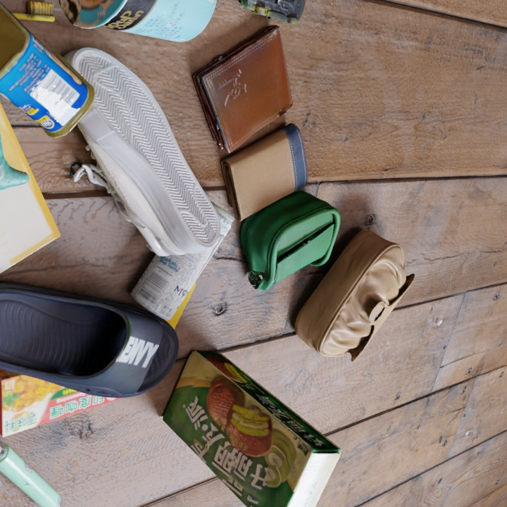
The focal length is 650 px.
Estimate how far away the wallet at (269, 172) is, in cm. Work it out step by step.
Edge pixels: (227, 192), (304, 151)
True span across the line of sight ≈ 11.1 cm
Apparent span = √((304 - 227)² + (192 - 151)²) = 87 px
Depth = focal length · true span / apparent span = 650 · 11.1 / 87 = 82.9 cm
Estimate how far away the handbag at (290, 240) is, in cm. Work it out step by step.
Edge pixels: (244, 256), (340, 214)
True span across the line of sight ≈ 14.2 cm
Apparent span = √((340 - 244)² + (256 - 214)²) = 105 px
Depth = focal length · true span / apparent span = 650 · 14.2 / 105 = 87.9 cm
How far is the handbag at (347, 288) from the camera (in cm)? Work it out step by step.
Edge pixels: (395, 242), (316, 351)
True span across the line of sight ≈ 20.8 cm
Apparent span = √((395 - 316)² + (351 - 242)²) = 135 px
Depth = focal length · true span / apparent span = 650 · 20.8 / 135 = 100.1 cm
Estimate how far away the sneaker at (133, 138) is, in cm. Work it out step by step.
Edge pixels: (79, 48), (194, 253)
True span across the line of sight ≈ 24.4 cm
Apparent span = √((194 - 79)² + (253 - 48)²) = 235 px
Depth = focal length · true span / apparent span = 650 · 24.4 / 235 = 67.5 cm
